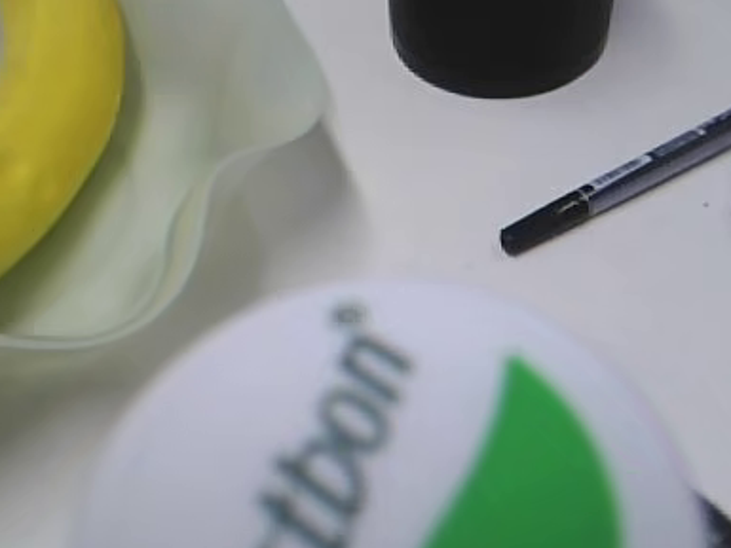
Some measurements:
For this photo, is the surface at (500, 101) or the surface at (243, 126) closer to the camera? the surface at (243, 126)
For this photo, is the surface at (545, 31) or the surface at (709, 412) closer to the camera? the surface at (709, 412)
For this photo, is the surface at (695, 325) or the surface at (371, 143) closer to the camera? the surface at (695, 325)
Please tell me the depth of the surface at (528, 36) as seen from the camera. 11.6 inches
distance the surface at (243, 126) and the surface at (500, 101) 3.7 inches
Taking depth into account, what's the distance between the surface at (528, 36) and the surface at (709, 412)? 5.1 inches
